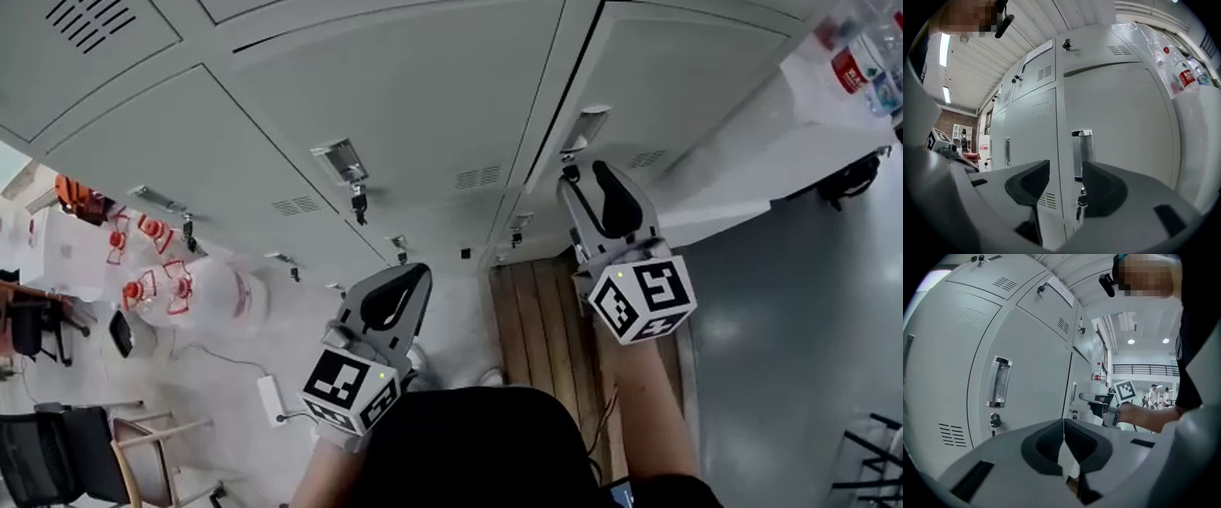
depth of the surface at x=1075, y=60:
203 millimetres.
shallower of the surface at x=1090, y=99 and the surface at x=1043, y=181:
The surface at x=1043, y=181.
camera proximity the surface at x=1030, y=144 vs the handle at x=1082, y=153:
The handle at x=1082, y=153.
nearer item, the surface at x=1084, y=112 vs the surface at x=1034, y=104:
The surface at x=1084, y=112.
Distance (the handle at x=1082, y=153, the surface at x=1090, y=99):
126 millimetres.
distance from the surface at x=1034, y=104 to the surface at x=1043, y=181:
228 millimetres.
